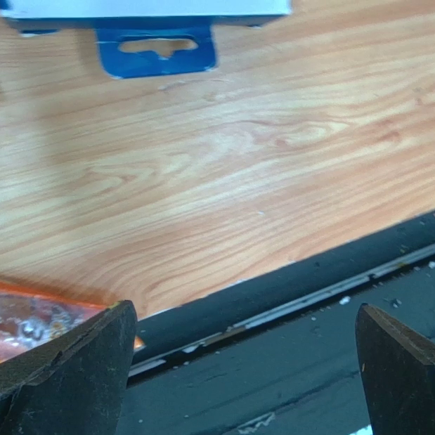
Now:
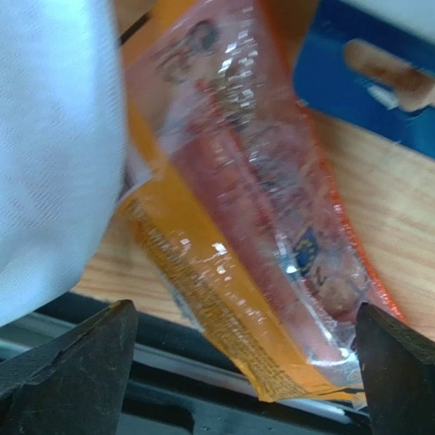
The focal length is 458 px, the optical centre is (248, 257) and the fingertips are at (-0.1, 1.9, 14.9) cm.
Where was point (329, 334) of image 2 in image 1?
[2, 338]
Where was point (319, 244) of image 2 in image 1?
out of view
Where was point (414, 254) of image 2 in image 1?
[23, 241]
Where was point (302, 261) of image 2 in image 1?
out of view
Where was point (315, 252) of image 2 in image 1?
out of view
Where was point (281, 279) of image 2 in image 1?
out of view
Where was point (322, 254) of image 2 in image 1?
out of view
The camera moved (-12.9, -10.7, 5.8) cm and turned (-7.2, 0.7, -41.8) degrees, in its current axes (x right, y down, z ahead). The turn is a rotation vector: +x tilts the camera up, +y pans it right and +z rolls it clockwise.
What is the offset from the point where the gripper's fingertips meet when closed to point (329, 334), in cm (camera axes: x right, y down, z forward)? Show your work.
Match in image 1: (2, 338)
Lens distortion: small
Corrected for the turn = (2, 338) rotated by (7.2, -0.7, 41.8) degrees = (22, 96)
Shift in x = 22 - 329 = -307 px
Pixels from centre = 22 - 248 = -226 px
Depth = (focal length · move right - pixels from centre · move ahead) / shift = (458 · (-12.9) - (-226) · 5.8) / (-307) = (-5908.2 - (-1310.8)) / (-307) = -4597.4 / (-307) = 15.0 cm
Right of the camera = (x - centre x) · depth / focal length = (329 - 248) · 15.0 / 458 = 2.7 cm
Down from the camera = (y - centre y) · depth / focal length = (334 - 257) · 15.0 / 458 = 2.5 cm
Offset = (right, down, depth) - fingertips = (2.7, 2.5, 15.0) - (-0.1, 1.9, 14.9) = (2.8, 0.6, 0.1) cm
If I closed now, would that point be between the fingertips? maybe
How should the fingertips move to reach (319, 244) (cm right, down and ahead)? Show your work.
Match in image 1: out of view, so can't triangulate
Estimated depth ≈ 13.2 cm
Right of the camera = (x - centre x) · depth / focal length = (319 - 248) · 13.2 / 458 = 2.0 cm
Down from the camera = (y - centre y) · depth / focal length = (244 - 257) · 13.2 / 458 = -0.4 cm
Offset = (right, down, depth) - fingertips = (2.0, -0.4, 13.2) - (-0.1, 1.9, 14.9) = (2.1, -2.3, -1.7) cm
If I closed now, would that point be between the fingertips? no
